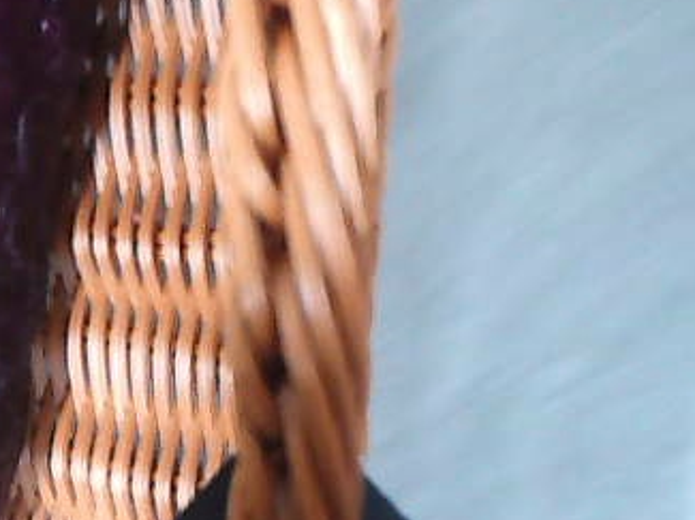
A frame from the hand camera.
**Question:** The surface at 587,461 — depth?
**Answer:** 0.244 m

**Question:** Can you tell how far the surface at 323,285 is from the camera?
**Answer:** 0.092 m

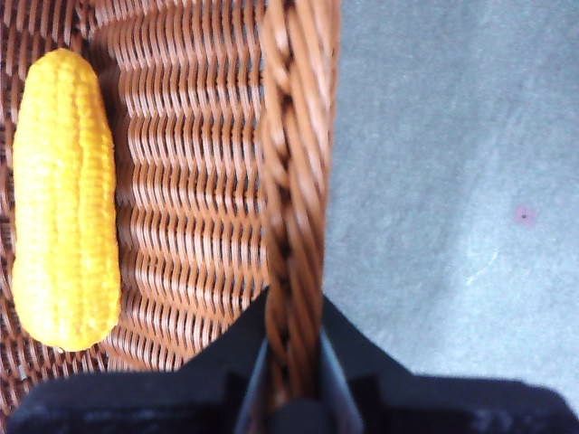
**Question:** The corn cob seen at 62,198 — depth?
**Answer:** 0.191 m

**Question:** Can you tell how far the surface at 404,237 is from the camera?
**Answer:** 0.238 m

